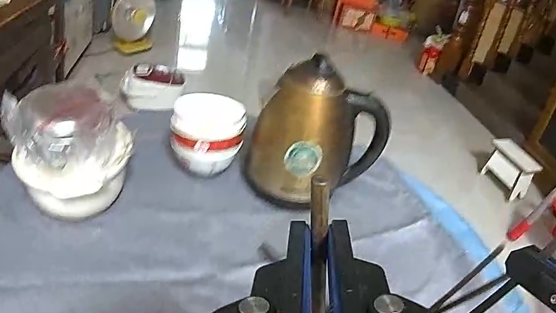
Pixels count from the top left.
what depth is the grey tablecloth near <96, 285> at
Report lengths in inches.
approx. 15.2 in
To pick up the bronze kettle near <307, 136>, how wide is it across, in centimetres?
approx. 21.9 cm
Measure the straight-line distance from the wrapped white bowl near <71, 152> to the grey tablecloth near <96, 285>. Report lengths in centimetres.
approx. 16.7 cm
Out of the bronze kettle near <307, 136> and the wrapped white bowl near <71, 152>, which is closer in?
the wrapped white bowl
